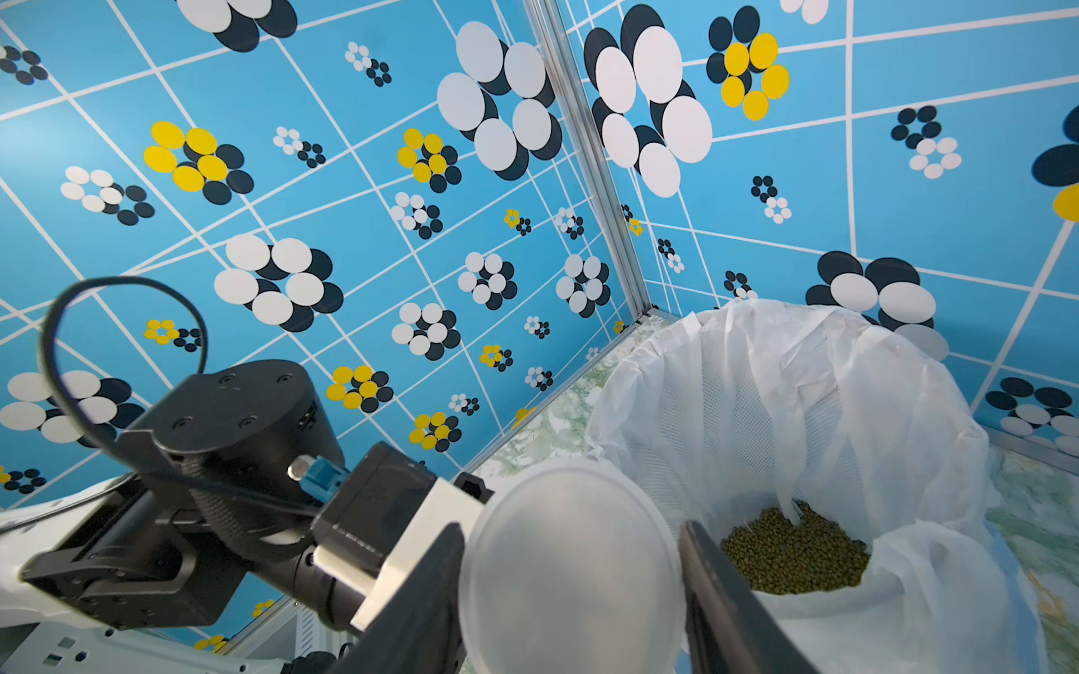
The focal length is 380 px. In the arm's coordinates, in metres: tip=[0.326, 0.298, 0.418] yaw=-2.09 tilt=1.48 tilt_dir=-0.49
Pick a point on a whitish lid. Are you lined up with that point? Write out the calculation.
Whitish lid: pixel (569, 582)
Going straight down, the gripper lands at: (562, 544)
Error right in the image ≈ 0.002 m
Error up in the image ≈ -0.010 m
Image right, in the arm's axes = (cos(yaw), sin(yaw)) = (cos(-2.09), sin(-2.09)) = (-0.496, -0.868)
Image up, in the arm's axes = (-sin(yaw), cos(yaw)) = (0.868, -0.496)
Move = error right × image right + error up × image up = 0.002 × (-0.496, -0.868) + (-0.010) × (0.868, -0.496) = (-0.010, 0.003) m
New position = tip + move = (0.326, 0.298) + (-0.010, 0.003) = (0.316, 0.301) m
Distance to move = √((-0.010)² + 0.003²) = 0.010 m
Lined up (within 0.02 m)? 0.010 < 0.02, so yes
